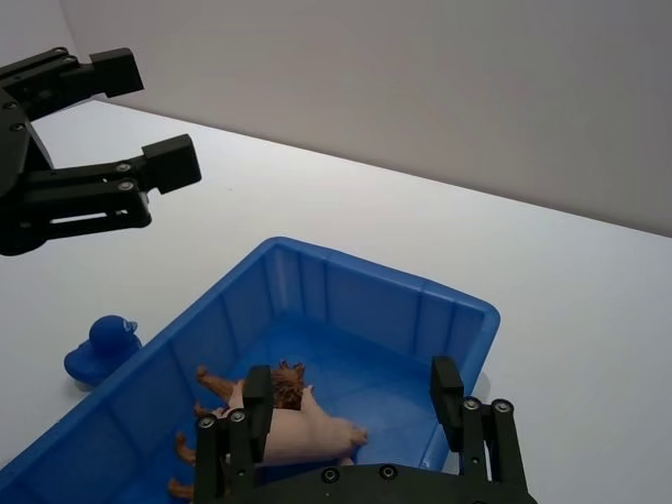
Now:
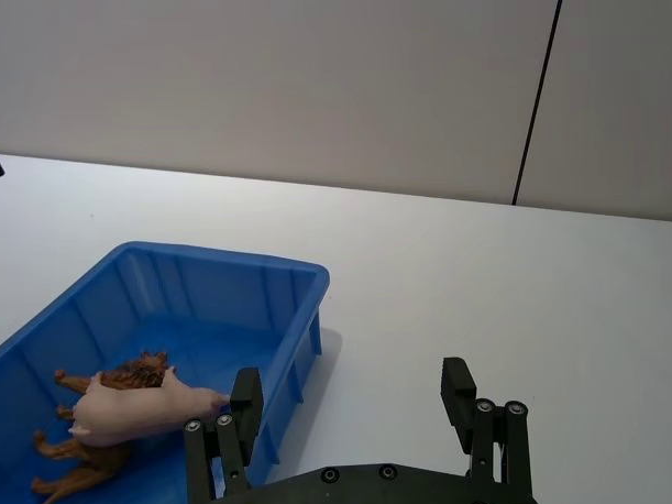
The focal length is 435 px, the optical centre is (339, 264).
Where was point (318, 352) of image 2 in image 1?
hidden
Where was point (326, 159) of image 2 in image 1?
[480, 160]
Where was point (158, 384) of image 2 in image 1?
[297, 405]
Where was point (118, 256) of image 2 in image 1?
[266, 252]
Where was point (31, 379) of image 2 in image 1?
[176, 371]
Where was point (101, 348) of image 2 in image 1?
[238, 343]
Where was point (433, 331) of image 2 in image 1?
[603, 397]
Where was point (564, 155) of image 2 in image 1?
out of view
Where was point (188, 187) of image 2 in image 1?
[326, 171]
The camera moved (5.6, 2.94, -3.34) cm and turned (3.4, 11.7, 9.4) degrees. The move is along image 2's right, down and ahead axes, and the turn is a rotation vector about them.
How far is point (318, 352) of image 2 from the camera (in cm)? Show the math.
Match in image 1: hidden, so can't triangulate
Depth: about 33.9 cm
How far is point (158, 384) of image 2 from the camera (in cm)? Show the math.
Match in image 1: (297, 405)
Lens distortion: small
With the camera's turn undone = (297, 405) rotated by (-3.4, -11.7, -9.4) degrees = (230, 453)
Shift in x = 230 - 158 = 72 px
Pixels from centre = 230 - 339 = -109 px
Depth = (focal length * move right - pixels from centre * move ahead) / shift = (435 * 5.6 - (-109) * (-3.34)) / 72 = (2436 - 364.06) / 72 = 2071.94 / 72 = 28.8 cm
